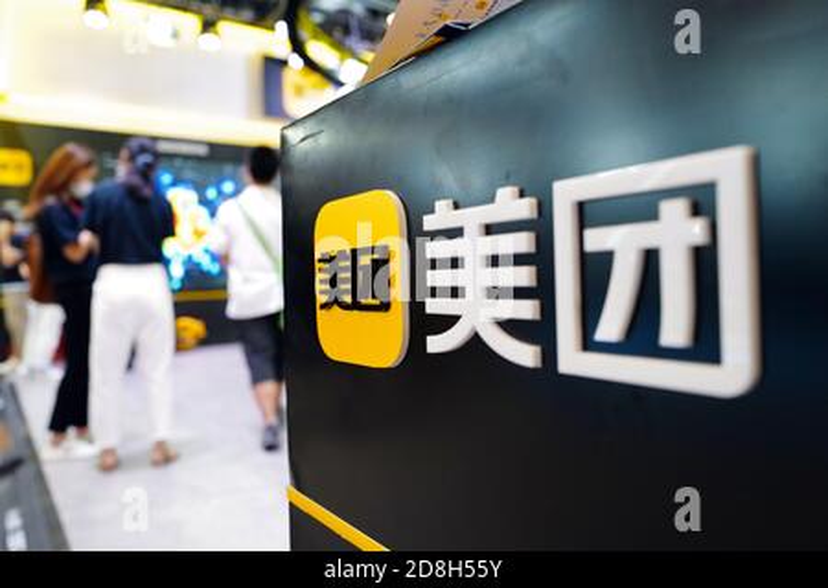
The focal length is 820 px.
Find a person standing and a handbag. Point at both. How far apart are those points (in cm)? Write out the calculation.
Person standing: at (129, 300), depth ~ 395.7 cm
Handbag: at (39, 272), depth ~ 432.7 cm
Difference across the image ~ 62.0 cm
Depth difference = 432.7 - 395.7 = 37.0 cm
Distance = sqrt(difference across the image**2 + depth difference**2) = sqrt(62.0**2 + 37.0**2) = 72.2 cm
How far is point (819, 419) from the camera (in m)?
1.63
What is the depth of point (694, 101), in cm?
170.2
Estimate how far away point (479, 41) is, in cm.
194.1
